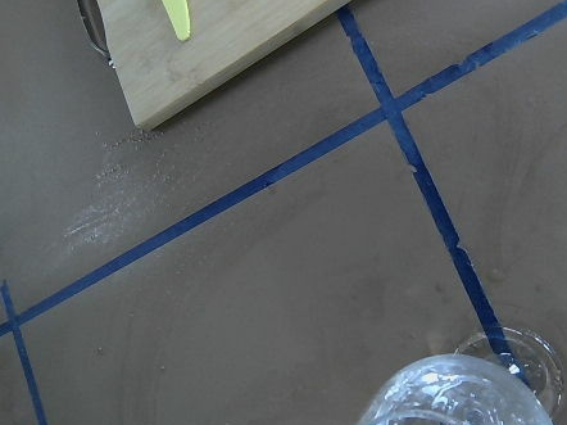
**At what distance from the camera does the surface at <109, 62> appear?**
The z-distance from the camera to the surface at <109, 62> is 51.8 centimetres.

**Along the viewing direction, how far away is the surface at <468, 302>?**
The picture puts the surface at <468, 302> at a depth of 37.1 centimetres.

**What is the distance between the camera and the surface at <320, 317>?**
Along the camera's viewing axis, the surface at <320, 317> is 41.8 centimetres out.

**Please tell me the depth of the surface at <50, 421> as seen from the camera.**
In camera coordinates, the surface at <50, 421> has a depth of 53.3 centimetres.

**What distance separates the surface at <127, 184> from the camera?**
The surface at <127, 184> appears at a camera distance of 50.4 centimetres.

